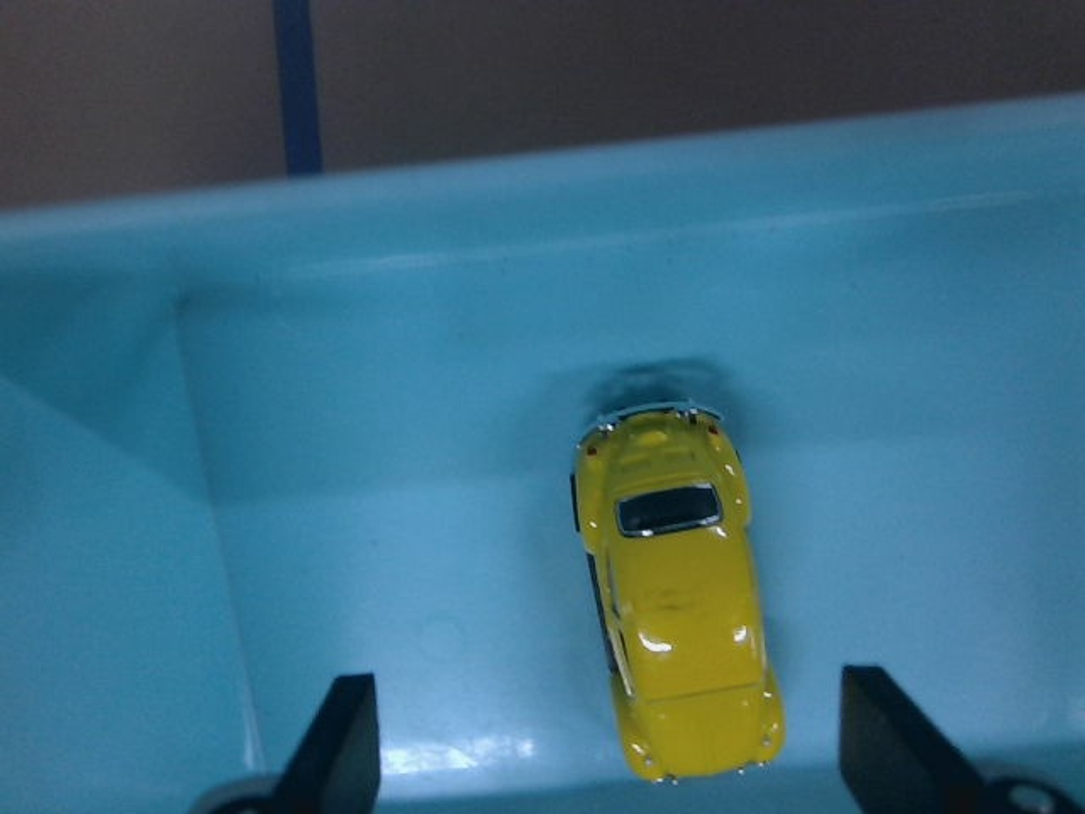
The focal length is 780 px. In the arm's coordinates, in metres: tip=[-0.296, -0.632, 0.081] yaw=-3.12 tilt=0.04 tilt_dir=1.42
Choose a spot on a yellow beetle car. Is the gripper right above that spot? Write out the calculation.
Yellow beetle car: at (675, 590)
Spot straight below the gripper: (593, 604)
Error right in the image ≈ 0.020 m
Error up in the image ≈ 0.008 m
Image right, in the arm's axes = (cos(yaw), sin(yaw)) = (cos(-3.12), sin(-3.12)) = (-1.000, -0.022)
Image up, in the arm's axes = (-sin(yaw), cos(yaw)) = (0.022, -1.000)
Move = error right · image right + error up · image up = 0.020 · (-1.000, -0.022) + 0.008 · (0.022, -1.000) = (-0.020, -0.008) m
Target = tip + move = (-0.296, -0.632) + (-0.020, -0.008) = (-0.316, -0.640) m
Length of the move = √((-0.020)² + (-0.008)²) = 0.022 m
Lined up (within 0.02 m)? 0.022 ≥ 0.02, so no
